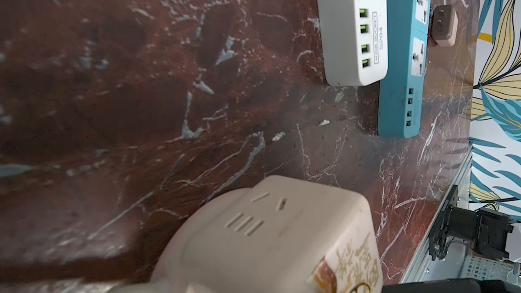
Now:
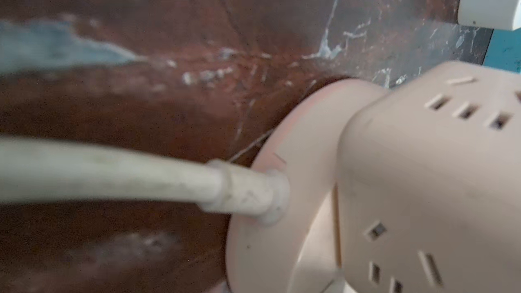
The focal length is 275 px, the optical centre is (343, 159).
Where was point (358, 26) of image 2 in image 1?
[217, 111]
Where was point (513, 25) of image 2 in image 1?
[363, 82]
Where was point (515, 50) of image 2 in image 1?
[398, 92]
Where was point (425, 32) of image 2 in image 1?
[293, 99]
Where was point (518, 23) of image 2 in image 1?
[370, 79]
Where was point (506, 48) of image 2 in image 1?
[392, 91]
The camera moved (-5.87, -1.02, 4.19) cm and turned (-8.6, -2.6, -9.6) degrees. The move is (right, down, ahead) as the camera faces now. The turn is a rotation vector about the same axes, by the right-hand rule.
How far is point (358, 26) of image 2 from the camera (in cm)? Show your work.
Same point in image 1: (217, 111)
Lens distortion: small, but non-square pixels can throw off triangulation
Depth by eye ≈ 9.9 cm
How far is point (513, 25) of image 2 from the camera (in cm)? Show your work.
Same point in image 1: (363, 82)
Lens distortion: small, but non-square pixels can throw off triangulation
Depth by eye ≈ 14.9 cm
